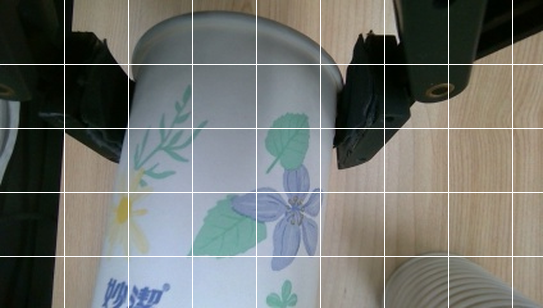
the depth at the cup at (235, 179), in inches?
approximately 2.0 inches
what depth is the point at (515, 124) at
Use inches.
approximately 6.9 inches
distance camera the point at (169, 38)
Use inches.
approximately 2.4 inches
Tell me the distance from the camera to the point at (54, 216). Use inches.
approximately 8.1 inches
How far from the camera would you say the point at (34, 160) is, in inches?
approximately 8.0 inches
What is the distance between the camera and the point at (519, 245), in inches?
approximately 6.9 inches
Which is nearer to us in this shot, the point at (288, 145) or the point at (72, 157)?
the point at (288, 145)
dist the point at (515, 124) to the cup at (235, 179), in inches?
approximately 8.1 inches
